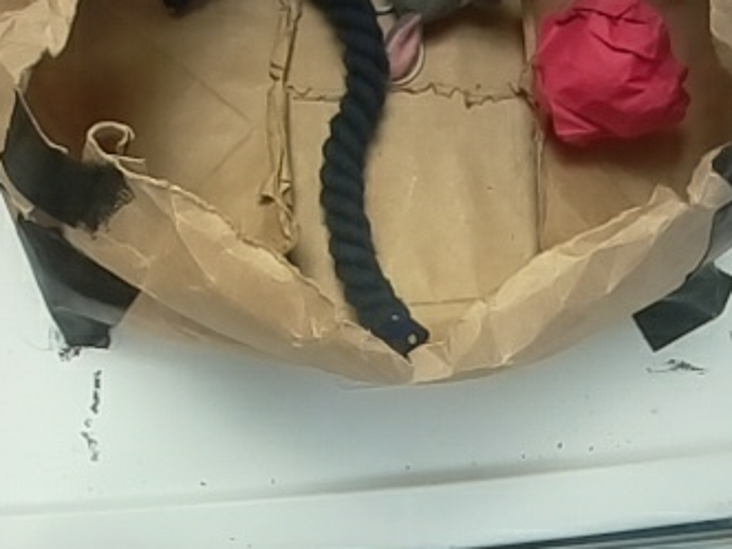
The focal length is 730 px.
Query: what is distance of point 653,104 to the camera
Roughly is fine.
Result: 27 cm
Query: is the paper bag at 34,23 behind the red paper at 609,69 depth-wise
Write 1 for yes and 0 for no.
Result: 0
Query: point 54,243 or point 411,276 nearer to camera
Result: Point 54,243
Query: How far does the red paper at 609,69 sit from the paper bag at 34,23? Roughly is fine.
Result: 19 cm
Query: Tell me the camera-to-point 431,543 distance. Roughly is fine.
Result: 27 cm
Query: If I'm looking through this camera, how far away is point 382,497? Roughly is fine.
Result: 28 cm
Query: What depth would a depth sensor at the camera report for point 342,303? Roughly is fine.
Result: 29 cm
